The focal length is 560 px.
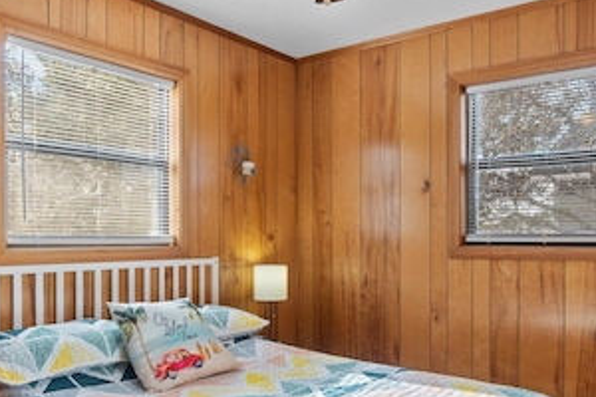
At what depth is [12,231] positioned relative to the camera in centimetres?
268

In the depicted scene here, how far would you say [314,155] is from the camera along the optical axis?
411 cm

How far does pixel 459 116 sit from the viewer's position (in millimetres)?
3440

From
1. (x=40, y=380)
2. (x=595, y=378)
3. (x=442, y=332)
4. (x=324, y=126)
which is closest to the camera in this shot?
(x=40, y=380)

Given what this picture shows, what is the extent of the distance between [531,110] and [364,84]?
114cm

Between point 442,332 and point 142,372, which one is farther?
point 442,332

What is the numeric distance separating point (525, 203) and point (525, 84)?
682mm

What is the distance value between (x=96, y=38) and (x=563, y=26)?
97.7 inches

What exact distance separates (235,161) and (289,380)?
1.72m

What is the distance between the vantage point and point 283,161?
411 centimetres

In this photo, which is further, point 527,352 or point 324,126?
point 324,126

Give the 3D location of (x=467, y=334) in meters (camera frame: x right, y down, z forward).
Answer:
(1.03, 0.83, 3.28)

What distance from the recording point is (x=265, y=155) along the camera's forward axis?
3981 mm

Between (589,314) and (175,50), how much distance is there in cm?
277

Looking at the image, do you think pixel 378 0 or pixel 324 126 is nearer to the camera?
pixel 378 0

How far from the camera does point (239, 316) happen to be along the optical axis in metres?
3.01

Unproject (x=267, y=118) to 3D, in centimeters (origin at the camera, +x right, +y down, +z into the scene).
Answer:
(-20, -55, 401)

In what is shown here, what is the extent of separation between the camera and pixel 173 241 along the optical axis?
132 inches

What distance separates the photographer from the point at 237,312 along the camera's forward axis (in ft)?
10.0

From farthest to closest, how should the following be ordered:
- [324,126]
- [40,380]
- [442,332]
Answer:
[324,126] → [442,332] → [40,380]

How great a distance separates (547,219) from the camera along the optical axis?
3.12 metres

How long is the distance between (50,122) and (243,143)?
1.28 metres

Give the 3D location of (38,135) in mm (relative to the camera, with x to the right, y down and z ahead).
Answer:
(-1249, -291, 2827)
